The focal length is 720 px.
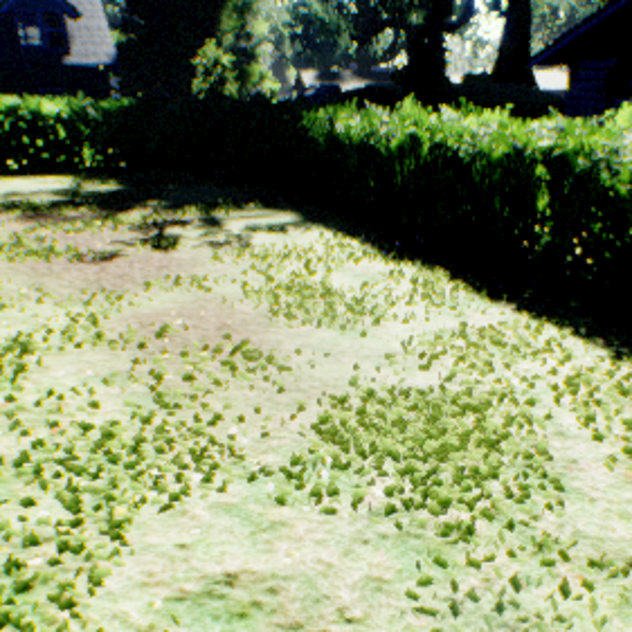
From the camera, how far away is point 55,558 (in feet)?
14.9

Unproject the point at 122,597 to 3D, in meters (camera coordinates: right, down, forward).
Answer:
(-1.17, 1.72, 4.26)

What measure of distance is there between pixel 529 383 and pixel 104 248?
1030 cm

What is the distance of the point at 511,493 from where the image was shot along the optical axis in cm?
525

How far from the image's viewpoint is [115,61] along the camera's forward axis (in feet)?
124

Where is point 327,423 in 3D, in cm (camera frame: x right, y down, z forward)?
(11, 100, 643)

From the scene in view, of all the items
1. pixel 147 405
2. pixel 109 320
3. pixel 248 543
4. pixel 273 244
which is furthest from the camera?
pixel 273 244

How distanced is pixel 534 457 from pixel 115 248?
1131cm

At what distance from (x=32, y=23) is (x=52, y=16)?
2645 mm

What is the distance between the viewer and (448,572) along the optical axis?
4.35m

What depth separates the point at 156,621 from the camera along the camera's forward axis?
4.08 m

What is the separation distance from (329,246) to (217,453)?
9126 millimetres

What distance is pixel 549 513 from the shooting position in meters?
5.22

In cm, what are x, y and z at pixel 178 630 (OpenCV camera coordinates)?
(-80, 184, 403)

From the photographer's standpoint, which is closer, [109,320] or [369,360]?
[369,360]

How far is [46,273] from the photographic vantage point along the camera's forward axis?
13.1 metres

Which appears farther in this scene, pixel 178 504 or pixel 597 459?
pixel 597 459

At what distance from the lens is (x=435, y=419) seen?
257 inches

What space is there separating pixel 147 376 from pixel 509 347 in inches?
164

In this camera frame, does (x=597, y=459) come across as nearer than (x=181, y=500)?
No

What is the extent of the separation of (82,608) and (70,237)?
42.5ft

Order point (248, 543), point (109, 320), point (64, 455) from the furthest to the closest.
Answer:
1. point (109, 320)
2. point (64, 455)
3. point (248, 543)

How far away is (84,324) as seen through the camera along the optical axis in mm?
10032
